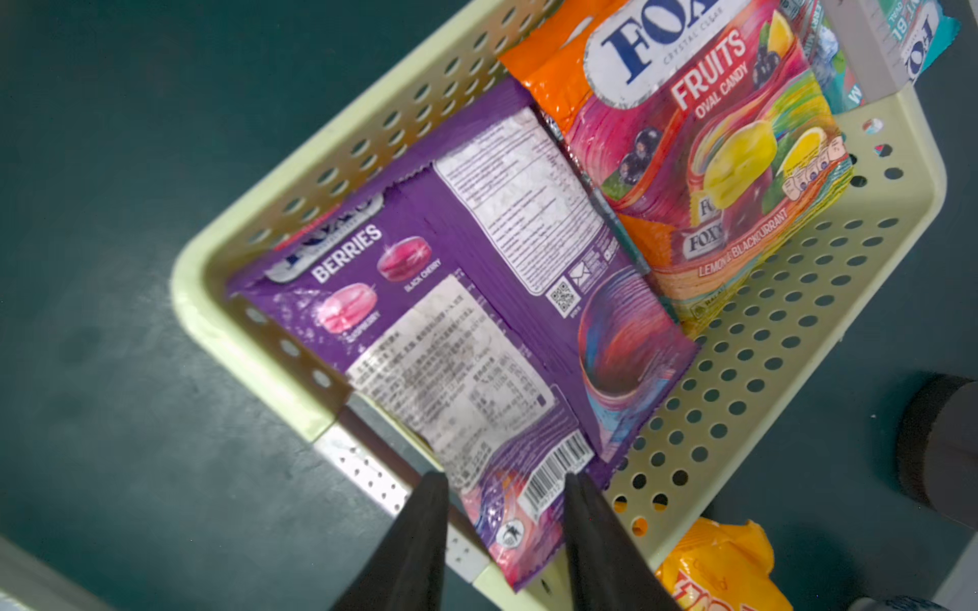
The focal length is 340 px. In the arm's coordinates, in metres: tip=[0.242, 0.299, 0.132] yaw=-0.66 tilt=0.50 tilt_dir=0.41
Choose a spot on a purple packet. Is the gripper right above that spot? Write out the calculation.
Purple packet: at (477, 296)
Going straight down, the gripper lands at: (474, 433)
Gap right in the image ~ 0.001 m
Gap up in the image ~ 0.050 m
Image right, in the arm's axes = (cos(yaw), sin(yaw)) = (cos(-0.66), sin(-0.66)) = (0.790, -0.613)
Image up, in the arm's axes = (-sin(yaw), cos(yaw)) = (0.613, 0.790)
Move = gap right * image right + gap up * image up = 0.001 * (0.790, -0.613) + 0.050 * (0.613, 0.790) = (0.031, 0.039) m
Target = tip + move = (0.242, 0.299) + (0.031, 0.039) = (0.273, 0.338) m
Length of the move = sqrt(0.031**2 + 0.039**2) = 0.050 m
Lined up (within 0.02 m)? 0.050 >= 0.02, so no
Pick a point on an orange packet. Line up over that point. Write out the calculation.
Orange packet: at (687, 131)
Going straight down, the gripper lands at: (474, 433)
Gap right in the image ~ 0.101 m
Gap up in the image ~ 0.123 m
Image right, in the arm's axes = (cos(yaw), sin(yaw)) = (cos(-0.66), sin(-0.66)) = (0.790, -0.613)
Image up, in the arm's axes = (-sin(yaw), cos(yaw)) = (0.613, 0.790)
Move = gap right * image right + gap up * image up = 0.101 * (0.790, -0.613) + 0.123 * (0.613, 0.790) = (0.155, 0.035) m
Target = tip + move = (0.242, 0.299) + (0.155, 0.035) = (0.397, 0.334) m
Length of the move = sqrt(0.155**2 + 0.035**2) = 0.159 m
Already lined up (within 0.02 m)? 0.159 >= 0.02, so no
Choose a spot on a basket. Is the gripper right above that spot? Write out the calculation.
Basket: at (190, 296)
Going straight down, the gripper lands at: (474, 433)
Gap right in the image ~ -0.088 m
Gap up in the image ~ 0.050 m
Image right, in the arm's axes = (cos(yaw), sin(yaw)) = (cos(-0.66), sin(-0.66)) = (0.790, -0.613)
Image up, in the arm's axes = (-sin(yaw), cos(yaw)) = (0.613, 0.790)
Move = gap right * image right + gap up * image up = -0.088 * (0.790, -0.613) + 0.050 * (0.613, 0.790) = (-0.039, 0.093) m
Target = tip + move = (0.242, 0.299) + (-0.039, 0.093) = (0.203, 0.392) m
Length of the move = sqrt((-0.039)**2 + 0.093**2) = 0.101 m
Lined up (within 0.02 m)? 0.101 >= 0.02, so no
